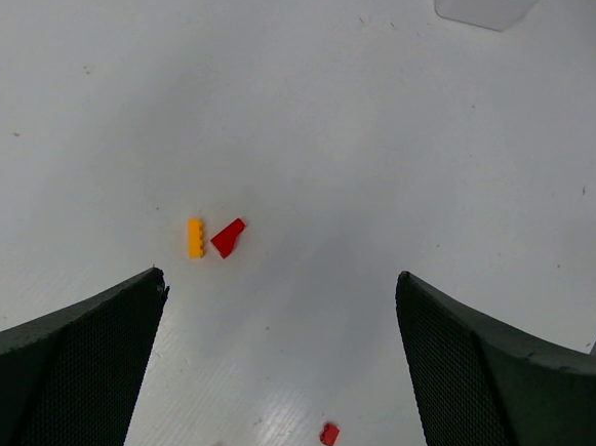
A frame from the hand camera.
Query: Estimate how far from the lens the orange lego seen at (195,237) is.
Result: 335 mm.
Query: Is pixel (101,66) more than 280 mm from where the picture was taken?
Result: Yes.
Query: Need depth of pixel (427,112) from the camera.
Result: 423 mm.
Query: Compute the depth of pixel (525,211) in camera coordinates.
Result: 424 mm.
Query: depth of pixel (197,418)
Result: 321 mm.
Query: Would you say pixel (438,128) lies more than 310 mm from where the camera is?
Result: Yes.
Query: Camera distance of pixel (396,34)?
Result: 435 mm.
